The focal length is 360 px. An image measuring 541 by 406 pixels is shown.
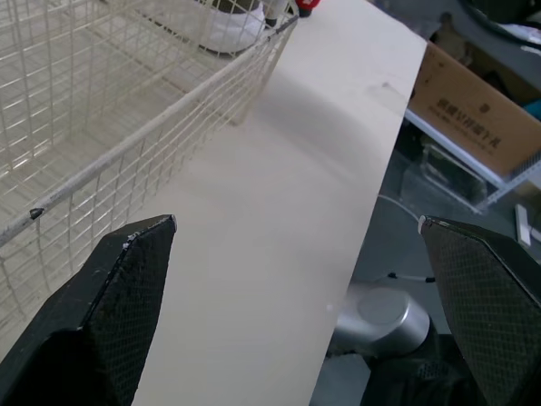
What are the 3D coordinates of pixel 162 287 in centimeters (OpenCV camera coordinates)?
(-2.7, 2.1, 8.9)

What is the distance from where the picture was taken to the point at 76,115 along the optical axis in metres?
0.256

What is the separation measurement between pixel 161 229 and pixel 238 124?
247 mm

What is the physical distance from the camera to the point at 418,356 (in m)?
0.394

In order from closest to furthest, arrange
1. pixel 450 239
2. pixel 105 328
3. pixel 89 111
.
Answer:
pixel 105 328 → pixel 450 239 → pixel 89 111

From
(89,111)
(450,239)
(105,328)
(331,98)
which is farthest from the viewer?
(331,98)

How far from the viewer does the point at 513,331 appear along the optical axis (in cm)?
6.5

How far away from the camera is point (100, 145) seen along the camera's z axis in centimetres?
25.0

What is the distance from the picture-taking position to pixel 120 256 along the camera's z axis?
68 mm

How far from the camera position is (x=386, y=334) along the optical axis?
1.319ft

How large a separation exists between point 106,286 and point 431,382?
1.139 feet

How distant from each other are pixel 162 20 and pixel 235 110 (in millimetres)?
107

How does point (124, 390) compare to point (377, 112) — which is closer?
point (124, 390)

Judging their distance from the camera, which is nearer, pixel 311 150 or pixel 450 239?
pixel 450 239

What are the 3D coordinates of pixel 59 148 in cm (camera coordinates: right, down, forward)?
(-14.2, -3.7, 23.6)

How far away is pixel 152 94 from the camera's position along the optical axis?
0.301 metres

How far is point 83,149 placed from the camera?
0.243m

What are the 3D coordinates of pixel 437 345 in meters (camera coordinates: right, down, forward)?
(0.186, 0.159, 0.397)

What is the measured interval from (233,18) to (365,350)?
37.8cm

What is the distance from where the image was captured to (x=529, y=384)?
62 millimetres

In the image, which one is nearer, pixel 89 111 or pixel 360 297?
pixel 89 111

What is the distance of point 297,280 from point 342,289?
0.039 metres

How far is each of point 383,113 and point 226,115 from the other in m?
0.227
